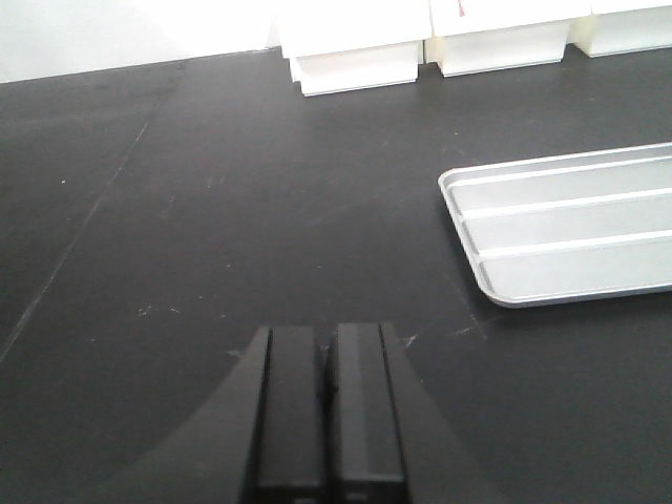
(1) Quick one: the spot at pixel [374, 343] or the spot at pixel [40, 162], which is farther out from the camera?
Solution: spot at pixel [40, 162]
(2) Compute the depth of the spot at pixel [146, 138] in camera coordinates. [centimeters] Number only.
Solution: 56.3
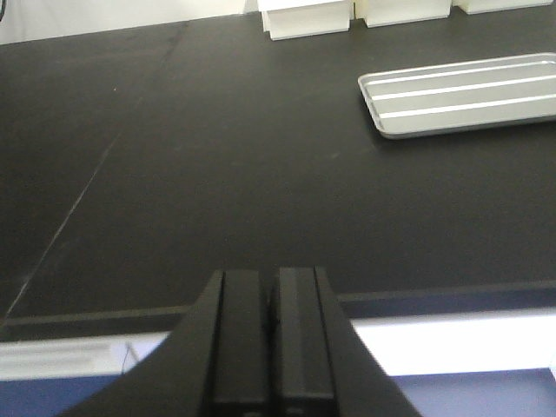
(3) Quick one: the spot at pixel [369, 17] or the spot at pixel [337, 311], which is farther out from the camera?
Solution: spot at pixel [369, 17]
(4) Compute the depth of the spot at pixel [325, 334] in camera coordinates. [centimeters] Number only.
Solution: 8.9
